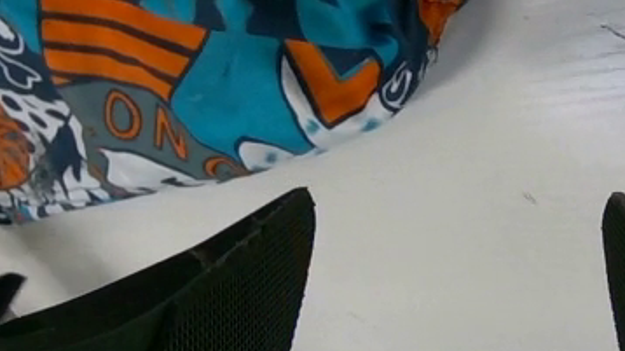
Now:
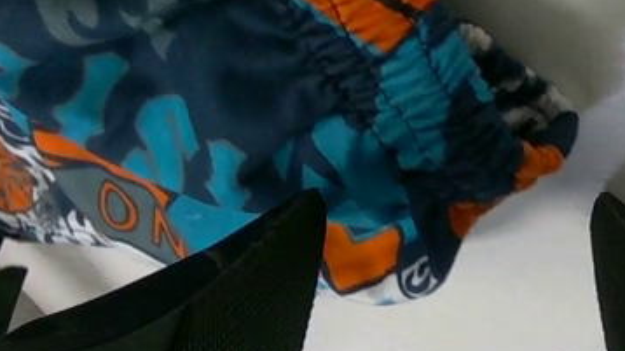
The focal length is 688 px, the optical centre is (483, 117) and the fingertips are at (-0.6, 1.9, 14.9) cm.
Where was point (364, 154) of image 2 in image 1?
out of view
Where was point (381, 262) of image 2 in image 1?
[364, 91]
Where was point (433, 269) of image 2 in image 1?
[410, 66]
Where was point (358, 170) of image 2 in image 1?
out of view
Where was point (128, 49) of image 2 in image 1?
out of view
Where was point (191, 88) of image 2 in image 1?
out of view
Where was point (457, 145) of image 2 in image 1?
out of view
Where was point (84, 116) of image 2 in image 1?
out of view
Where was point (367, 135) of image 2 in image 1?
out of view
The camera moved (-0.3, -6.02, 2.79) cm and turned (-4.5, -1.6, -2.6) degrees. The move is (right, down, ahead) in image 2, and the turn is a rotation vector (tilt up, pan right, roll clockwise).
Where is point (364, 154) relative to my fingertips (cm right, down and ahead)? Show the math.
In image 1: out of view, so can't triangulate
Depth ≈ 13.4 cm
Right of the camera = (x - centre x) · depth / focal length = (364 - 483) · 13.4 / 688 = -2.3 cm
Down from the camera = (y - centre y) · depth / focal length = (154 - 117) · 13.4 / 688 = 0.7 cm
From the fingertips = (right, down, depth) - fingertips = (-2.3, 0.7, 13.4) - (-0.6, 1.9, 14.9) = (-1.7, -1.2, -1.5) cm
Between the fingers? no
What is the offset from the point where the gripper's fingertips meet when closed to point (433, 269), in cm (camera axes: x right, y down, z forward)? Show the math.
In image 1: (410, 66)
Lens distortion: small
With the camera's turn undone = (410, 66) rotated by (4.5, 1.6, 2.6) degrees = (432, 9)
Parallax in y = 9 - 269 = -260 px
Pixels from centre = 9 - 117 = -108 px
Depth = (focal length · move down - pixels from centre · move ahead) / parallax = (688 · (-6.02) - (-108) · 2.79) / (-260) = (-4141.76 - (-301.32)) / (-260) = -3840.44 / (-260) = 14.8 cm
Right of the camera = (x - centre x) · depth / focal length = (433 - 483) · 14.8 / 688 = -1.1 cm
Down from the camera = (y - centre y) · depth / focal length = (269 - 117) · 14.8 / 688 = 3.3 cm
From the fingertips = (right, down, depth) - fingertips = (-1.1, 3.3, 14.8) - (-0.6, 1.9, 14.9) = (-0.5, 1.4, -0.1) cm
Between the fingers? yes
